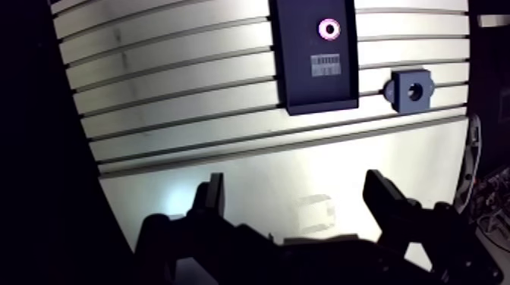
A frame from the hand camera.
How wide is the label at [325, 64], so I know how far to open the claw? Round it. About 4 centimetres.
